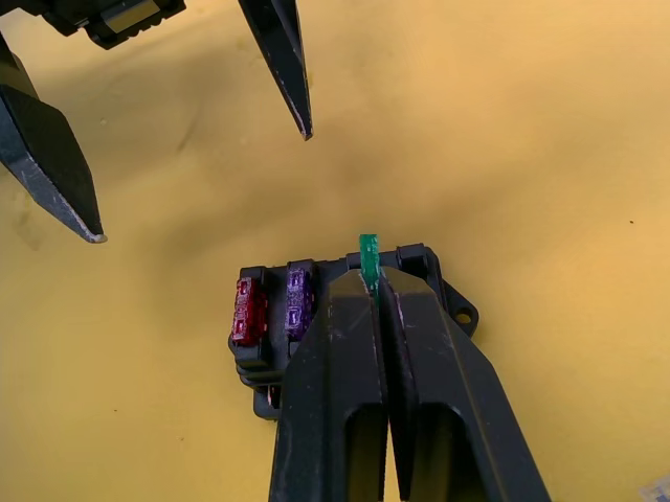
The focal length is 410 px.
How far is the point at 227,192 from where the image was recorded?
7.21 inches

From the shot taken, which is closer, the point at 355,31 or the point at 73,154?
the point at 73,154

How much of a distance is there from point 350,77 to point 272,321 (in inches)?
5.06

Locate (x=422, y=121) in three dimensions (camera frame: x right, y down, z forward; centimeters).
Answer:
(3.7, -5.3, 17.5)

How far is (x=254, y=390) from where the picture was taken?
13.3 cm

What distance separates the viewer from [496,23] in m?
0.193

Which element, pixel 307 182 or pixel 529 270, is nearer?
pixel 529 270

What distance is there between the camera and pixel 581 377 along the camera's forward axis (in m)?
0.115

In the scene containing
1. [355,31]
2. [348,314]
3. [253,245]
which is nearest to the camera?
[348,314]

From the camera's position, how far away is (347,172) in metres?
0.172

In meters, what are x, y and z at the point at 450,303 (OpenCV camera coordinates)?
(0.037, 0.018, 0.132)

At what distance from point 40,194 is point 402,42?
6.62 inches

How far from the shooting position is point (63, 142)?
134mm

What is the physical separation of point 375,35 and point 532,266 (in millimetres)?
144

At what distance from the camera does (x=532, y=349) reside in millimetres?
122

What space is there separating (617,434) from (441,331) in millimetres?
78

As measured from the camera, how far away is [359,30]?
0.214 meters

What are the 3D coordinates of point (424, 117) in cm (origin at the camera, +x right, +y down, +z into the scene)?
(3.8, -5.5, 17.6)

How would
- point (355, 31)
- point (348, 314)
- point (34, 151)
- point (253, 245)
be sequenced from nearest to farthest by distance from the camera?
point (348, 314) < point (34, 151) < point (253, 245) < point (355, 31)

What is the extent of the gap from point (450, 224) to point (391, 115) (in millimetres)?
62

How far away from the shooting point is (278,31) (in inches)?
5.26

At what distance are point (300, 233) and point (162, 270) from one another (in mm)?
60

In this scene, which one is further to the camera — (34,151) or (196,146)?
(196,146)
